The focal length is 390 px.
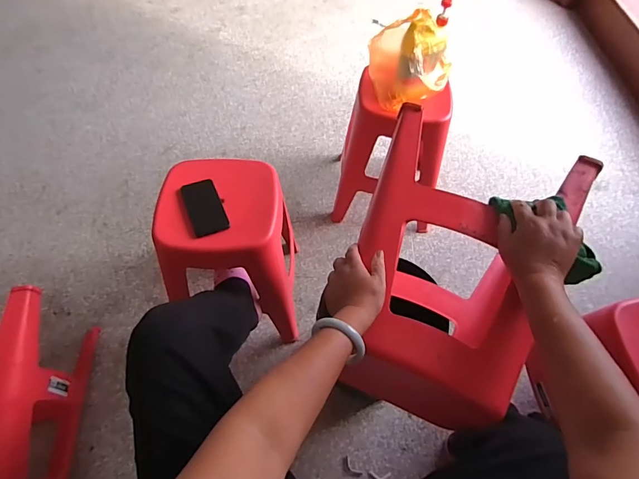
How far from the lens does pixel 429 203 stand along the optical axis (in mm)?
653

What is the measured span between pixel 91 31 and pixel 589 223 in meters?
2.568

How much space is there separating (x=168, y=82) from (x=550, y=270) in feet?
6.114

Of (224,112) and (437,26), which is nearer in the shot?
(437,26)

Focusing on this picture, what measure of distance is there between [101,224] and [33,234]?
22.9cm

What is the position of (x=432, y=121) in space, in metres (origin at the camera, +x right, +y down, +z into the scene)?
(0.323, -0.337, 1.097)

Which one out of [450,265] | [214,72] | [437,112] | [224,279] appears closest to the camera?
[224,279]

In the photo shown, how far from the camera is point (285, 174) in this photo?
1.595 meters

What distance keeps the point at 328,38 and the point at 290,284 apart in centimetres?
166.5

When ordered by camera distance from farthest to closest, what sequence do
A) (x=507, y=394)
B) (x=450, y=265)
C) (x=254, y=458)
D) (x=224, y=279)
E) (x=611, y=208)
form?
(x=611, y=208)
(x=450, y=265)
(x=224, y=279)
(x=507, y=394)
(x=254, y=458)

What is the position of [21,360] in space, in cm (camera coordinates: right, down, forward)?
(-64.7, 26.3, 83.7)

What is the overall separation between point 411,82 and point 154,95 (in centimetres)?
128.4

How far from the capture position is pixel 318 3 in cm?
239.7

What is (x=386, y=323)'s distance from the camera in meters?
0.575

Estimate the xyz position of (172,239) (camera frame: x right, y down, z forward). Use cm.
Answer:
(-32.1, 0.1, 83.9)

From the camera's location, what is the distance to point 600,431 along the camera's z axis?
13.51 inches

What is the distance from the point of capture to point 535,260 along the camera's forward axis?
531mm

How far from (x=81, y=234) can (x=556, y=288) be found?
1.453 m

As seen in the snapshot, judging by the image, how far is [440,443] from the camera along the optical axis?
105.0cm

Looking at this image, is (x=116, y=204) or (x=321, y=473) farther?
(x=116, y=204)

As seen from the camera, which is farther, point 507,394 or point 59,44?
point 59,44

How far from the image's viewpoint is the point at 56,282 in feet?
4.228

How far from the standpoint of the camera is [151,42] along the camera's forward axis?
2012 mm
